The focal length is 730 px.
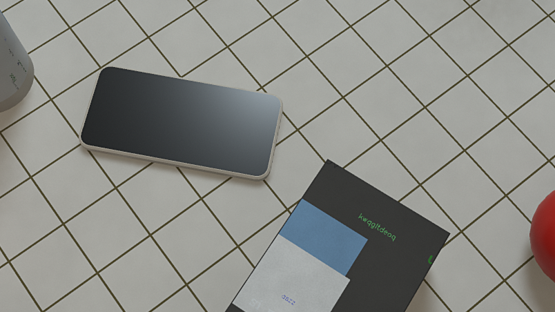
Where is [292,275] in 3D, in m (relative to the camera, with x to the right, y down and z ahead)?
(0.009, 0.073, 0.451)

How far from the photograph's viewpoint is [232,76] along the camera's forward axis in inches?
22.60

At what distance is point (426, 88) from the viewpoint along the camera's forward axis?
0.573 m

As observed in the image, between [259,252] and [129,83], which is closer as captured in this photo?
[259,252]

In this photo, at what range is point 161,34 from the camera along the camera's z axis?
1.924 feet

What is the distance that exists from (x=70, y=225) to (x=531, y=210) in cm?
33.6

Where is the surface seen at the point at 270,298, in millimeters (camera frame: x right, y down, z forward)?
(-4, 87, 446)

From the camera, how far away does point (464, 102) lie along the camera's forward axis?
569mm

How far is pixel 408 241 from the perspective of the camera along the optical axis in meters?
0.460

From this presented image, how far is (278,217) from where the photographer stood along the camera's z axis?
535 mm

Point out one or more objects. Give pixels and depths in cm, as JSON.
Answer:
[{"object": "phone", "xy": [182, 123], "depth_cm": 55.1}]

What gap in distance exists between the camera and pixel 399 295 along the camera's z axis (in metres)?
0.448

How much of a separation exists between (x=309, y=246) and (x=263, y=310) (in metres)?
0.049

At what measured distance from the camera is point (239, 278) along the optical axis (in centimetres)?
51.9

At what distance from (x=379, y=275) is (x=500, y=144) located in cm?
17.1

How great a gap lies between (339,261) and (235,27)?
228 mm
